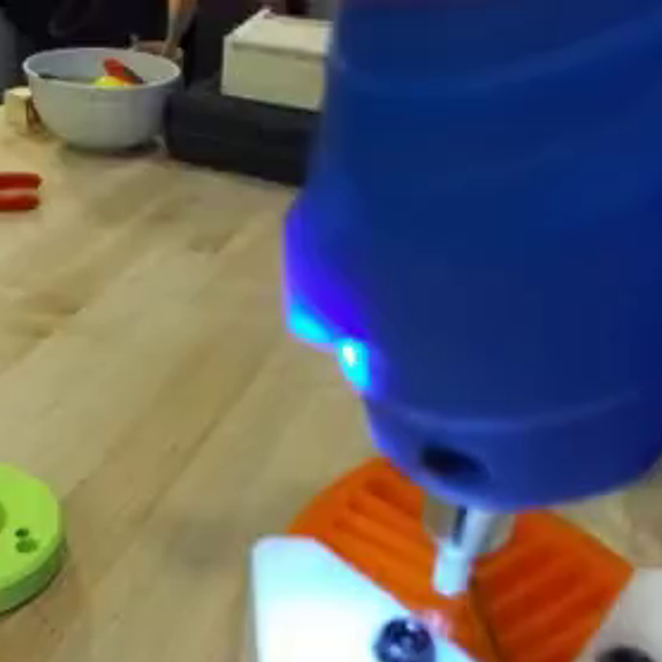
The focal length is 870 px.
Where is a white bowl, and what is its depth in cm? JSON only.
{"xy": [105, 120], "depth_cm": 81.6}
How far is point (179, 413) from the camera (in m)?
0.500
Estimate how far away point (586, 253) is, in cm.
6.6
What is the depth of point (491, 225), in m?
0.067
